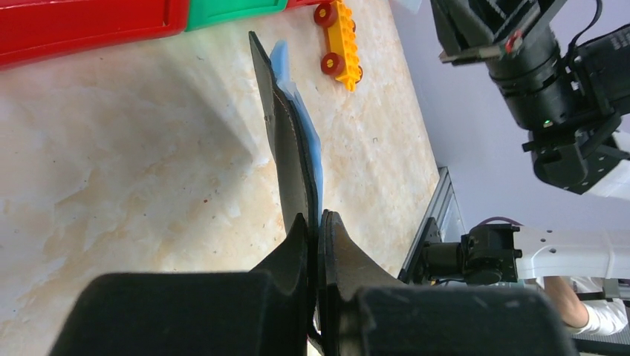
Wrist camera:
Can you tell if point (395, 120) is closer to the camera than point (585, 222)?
yes
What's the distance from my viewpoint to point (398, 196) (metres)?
0.536 metres
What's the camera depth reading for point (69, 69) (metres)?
0.178 metres
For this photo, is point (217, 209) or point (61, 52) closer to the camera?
point (61, 52)
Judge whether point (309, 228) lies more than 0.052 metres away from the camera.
yes
